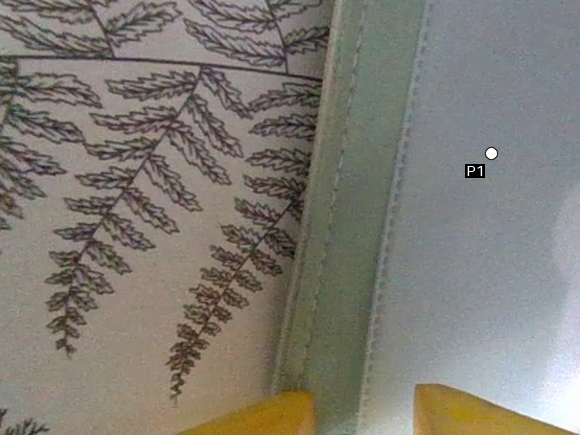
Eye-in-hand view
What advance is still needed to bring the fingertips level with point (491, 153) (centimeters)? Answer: 2.7
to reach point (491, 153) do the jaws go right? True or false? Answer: true
